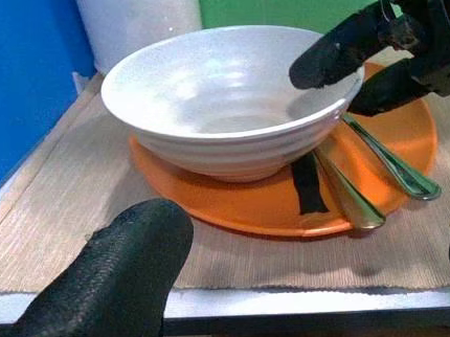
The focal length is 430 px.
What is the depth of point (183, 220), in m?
0.095
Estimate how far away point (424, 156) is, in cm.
27.9
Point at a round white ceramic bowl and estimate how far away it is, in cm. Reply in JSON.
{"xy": [208, 98], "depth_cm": 32.0}
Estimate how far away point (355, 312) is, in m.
0.213
